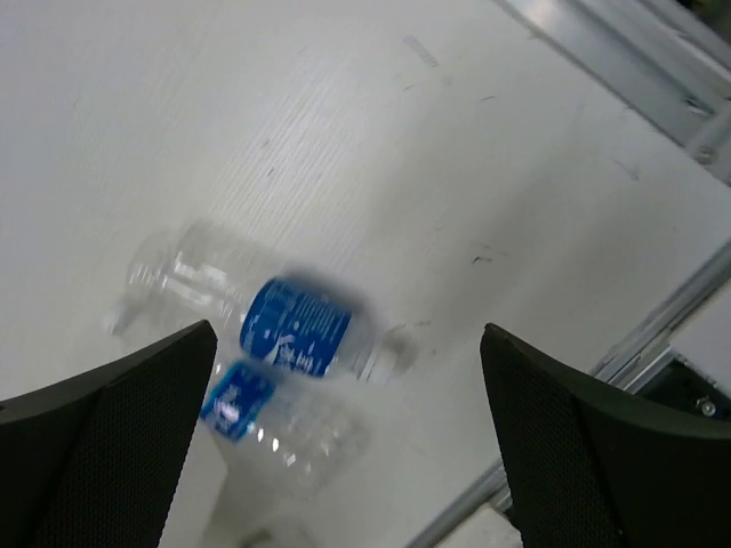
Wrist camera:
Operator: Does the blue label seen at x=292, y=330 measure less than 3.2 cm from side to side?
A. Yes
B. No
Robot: B. No
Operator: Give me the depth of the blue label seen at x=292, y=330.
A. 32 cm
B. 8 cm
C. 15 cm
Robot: A. 32 cm
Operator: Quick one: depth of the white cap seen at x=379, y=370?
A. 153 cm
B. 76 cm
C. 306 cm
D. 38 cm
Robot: D. 38 cm
